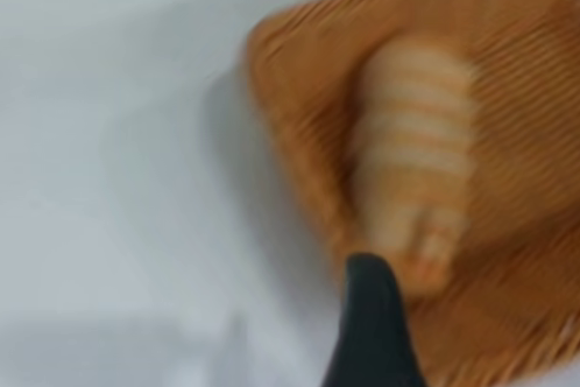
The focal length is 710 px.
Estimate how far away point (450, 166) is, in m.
0.377
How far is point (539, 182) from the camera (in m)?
0.431
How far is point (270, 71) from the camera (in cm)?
34.1
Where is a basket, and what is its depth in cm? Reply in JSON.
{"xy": [538, 203], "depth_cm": 42.6}
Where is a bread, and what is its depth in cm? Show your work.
Location: (414, 152)
Edge pixels: (353, 162), (474, 169)
Span in the image = √((474 - 353)² + (169 - 162)²) = 121 px
Physical span ≈ 6.5 cm
Depth = focal length · physical span / span in the image = 710 · 6.5 / 121 = 38.1 cm
